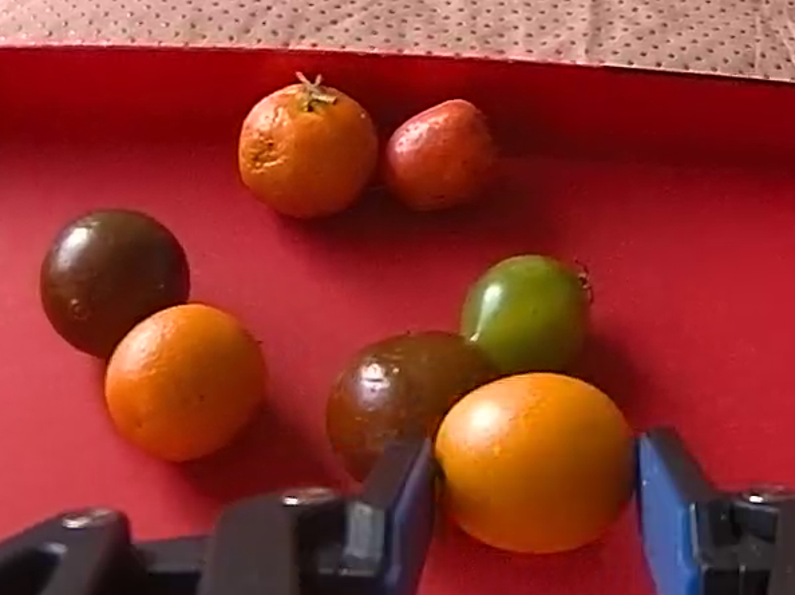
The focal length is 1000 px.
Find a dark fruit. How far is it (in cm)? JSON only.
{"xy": [400, 400], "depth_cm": 19.8}
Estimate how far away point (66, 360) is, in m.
0.232
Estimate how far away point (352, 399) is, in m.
0.201
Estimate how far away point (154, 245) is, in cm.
22.4
